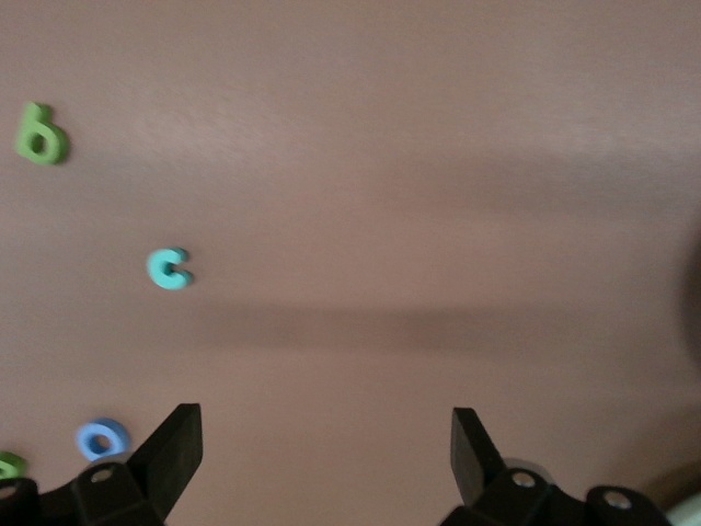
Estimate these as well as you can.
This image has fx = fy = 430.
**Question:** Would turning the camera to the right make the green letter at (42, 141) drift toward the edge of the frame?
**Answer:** yes

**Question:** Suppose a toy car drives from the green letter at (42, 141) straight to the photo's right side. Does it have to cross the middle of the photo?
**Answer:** yes

